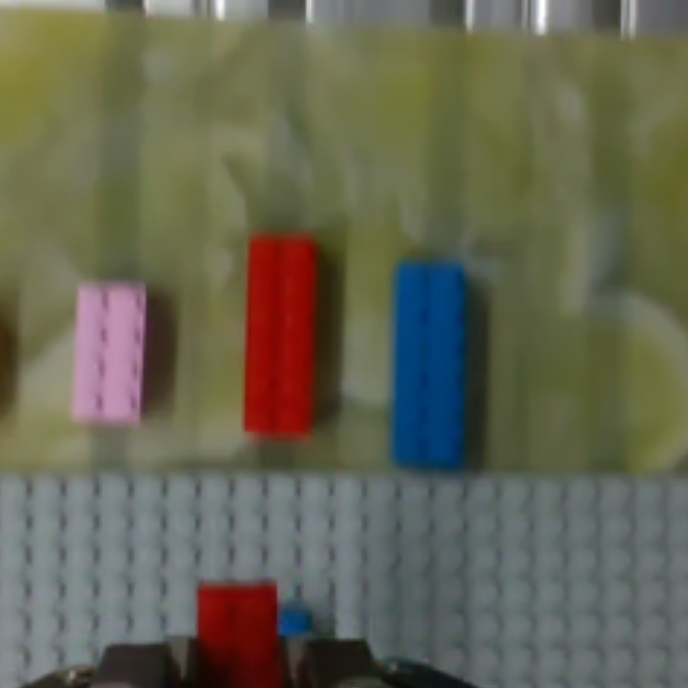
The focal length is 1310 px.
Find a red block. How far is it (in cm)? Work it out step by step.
Pixel: (284, 255)
Opposite edges: (278, 436), (283, 238)
Size in pixels = sqrt((283 - 278)**2 + (436 - 238)**2) = 198 px
Real size ~ 4.5 cm
Distance = focal length * real size / size in pixels = 1310 * 4.5 / 198 = 29.8 cm
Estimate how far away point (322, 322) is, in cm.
31.0
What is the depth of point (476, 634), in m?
0.31
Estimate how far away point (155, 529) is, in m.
0.30
